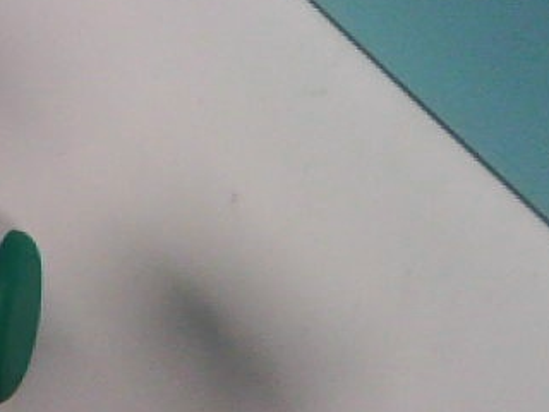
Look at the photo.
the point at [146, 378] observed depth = 20.2 cm
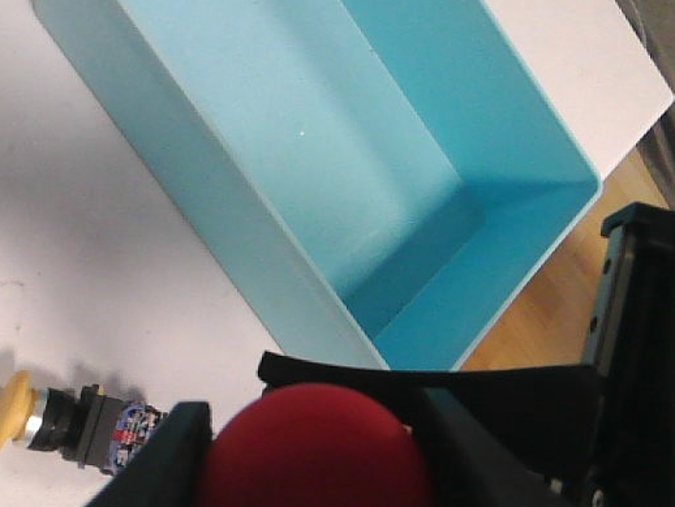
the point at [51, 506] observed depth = 33.0 cm
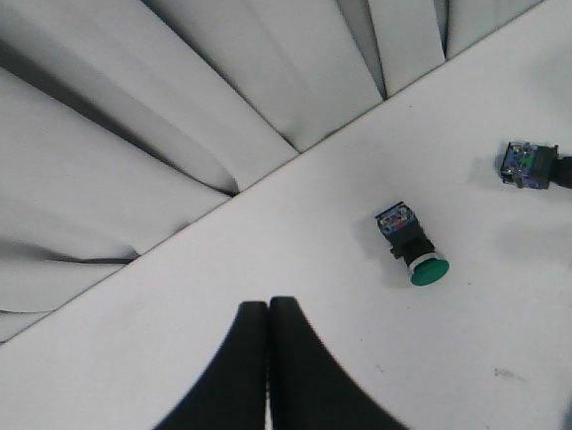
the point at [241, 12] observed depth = 34.5 cm
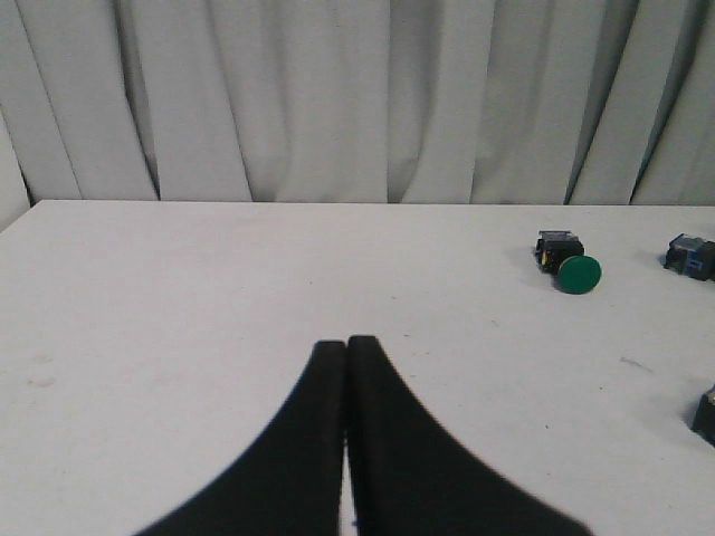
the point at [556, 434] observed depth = 36.9 cm
